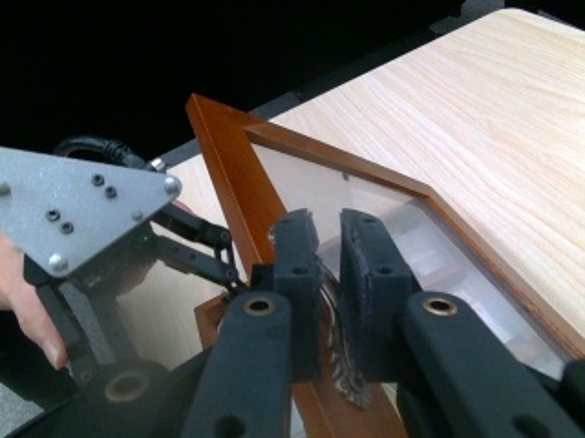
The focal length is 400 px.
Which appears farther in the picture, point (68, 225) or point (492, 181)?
point (492, 181)

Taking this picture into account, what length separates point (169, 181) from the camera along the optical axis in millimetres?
166

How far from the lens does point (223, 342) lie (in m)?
0.06

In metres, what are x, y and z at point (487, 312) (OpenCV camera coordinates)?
(0.118, 0.057, 0.240)

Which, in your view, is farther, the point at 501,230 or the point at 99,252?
the point at 501,230

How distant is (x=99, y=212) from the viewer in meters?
0.15

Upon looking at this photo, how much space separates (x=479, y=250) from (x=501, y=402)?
0.836 feet

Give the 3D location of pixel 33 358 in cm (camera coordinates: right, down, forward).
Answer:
(-31.5, 17.1, 47.9)

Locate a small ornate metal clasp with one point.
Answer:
[350,371]

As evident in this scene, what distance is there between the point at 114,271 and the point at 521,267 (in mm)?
286

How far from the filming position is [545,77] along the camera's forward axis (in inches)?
16.97

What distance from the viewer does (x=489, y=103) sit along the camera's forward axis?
43.0cm

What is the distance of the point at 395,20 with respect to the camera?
99.7 centimetres

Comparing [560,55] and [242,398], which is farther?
[560,55]

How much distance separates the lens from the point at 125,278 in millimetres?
211

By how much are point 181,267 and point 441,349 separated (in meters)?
0.18

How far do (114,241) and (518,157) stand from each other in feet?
1.19

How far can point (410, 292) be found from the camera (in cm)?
7.9
